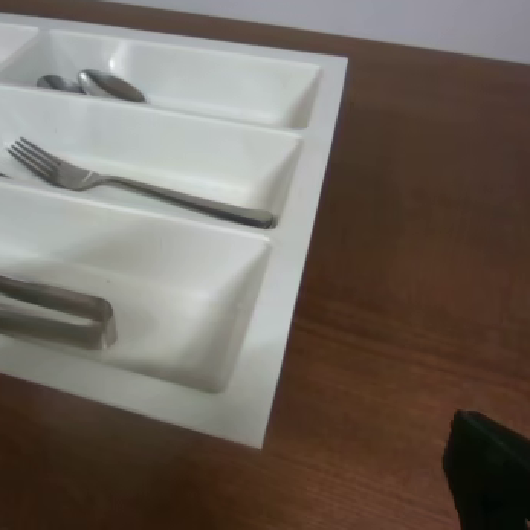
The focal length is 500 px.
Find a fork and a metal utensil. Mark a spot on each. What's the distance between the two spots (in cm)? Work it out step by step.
Fork: pixel (54, 170), depth ≈ 35.1 cm
Metal utensil: pixel (103, 84), depth ≈ 41.1 cm
Offset in the image plane ≈ 8.4 cm
Depth offset = 41.1 - 35.1 = 6.0 cm
Distance = √(offset in the image plane² + depth offset²) = √(8.4² + 6.0²) = 10.3 cm
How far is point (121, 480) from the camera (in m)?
0.213
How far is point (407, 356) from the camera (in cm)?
26.0
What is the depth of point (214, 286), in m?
0.273
